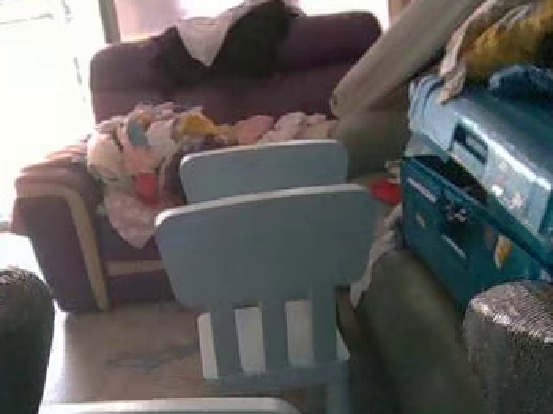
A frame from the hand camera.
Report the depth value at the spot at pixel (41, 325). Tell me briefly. Around 8.9cm.
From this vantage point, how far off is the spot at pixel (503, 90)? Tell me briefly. 104.6cm from the camera.
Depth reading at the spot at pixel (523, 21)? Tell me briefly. Approximately 104.9cm.
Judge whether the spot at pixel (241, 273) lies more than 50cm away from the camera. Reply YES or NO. YES
